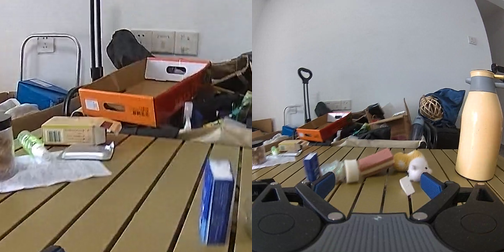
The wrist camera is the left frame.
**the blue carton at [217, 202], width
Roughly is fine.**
3 centimetres wide.

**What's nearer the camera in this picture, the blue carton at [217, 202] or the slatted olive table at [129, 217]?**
The blue carton is nearer the lens.

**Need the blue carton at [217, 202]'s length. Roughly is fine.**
Looks like 9 centimetres.

